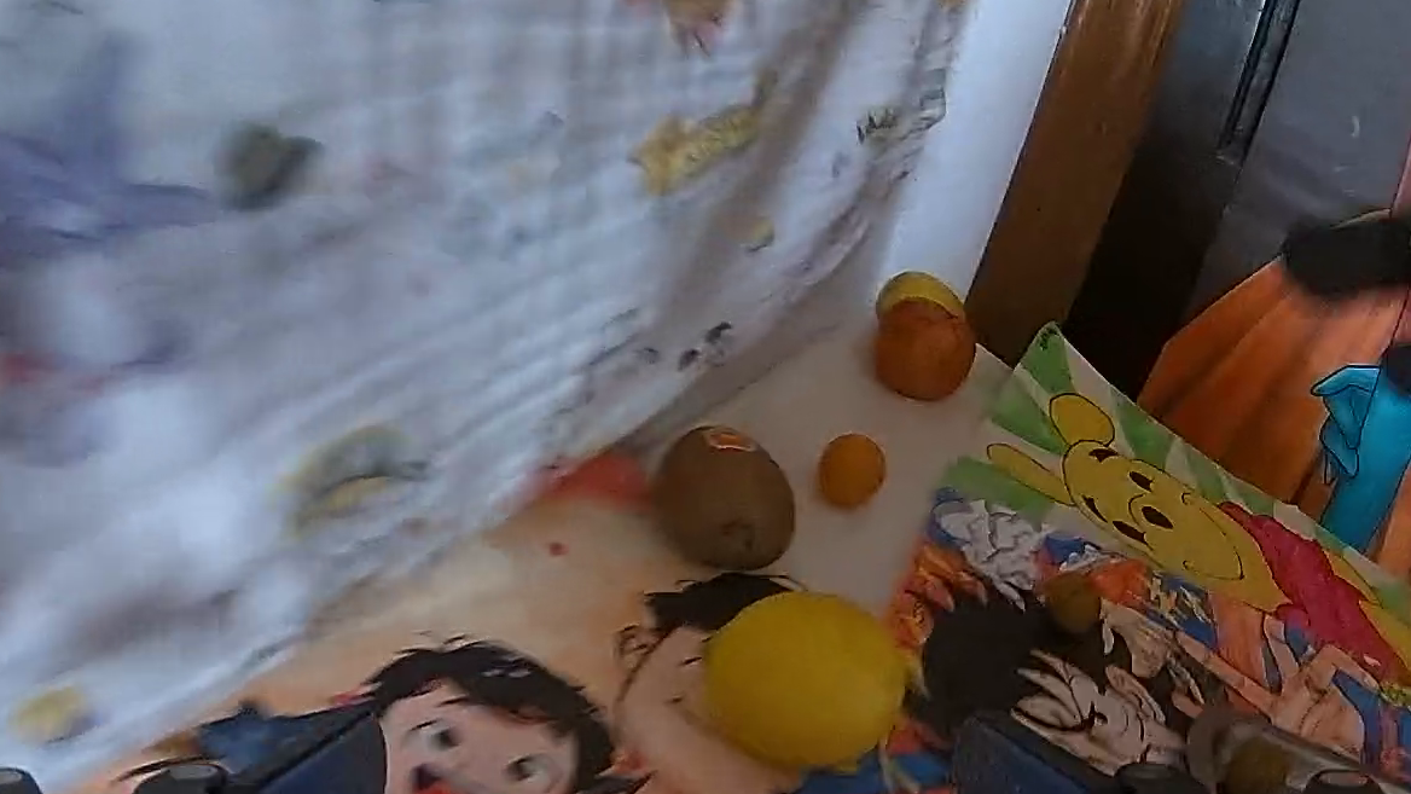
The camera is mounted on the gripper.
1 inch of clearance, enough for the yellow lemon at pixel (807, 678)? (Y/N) N
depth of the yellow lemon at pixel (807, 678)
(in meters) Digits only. 0.253
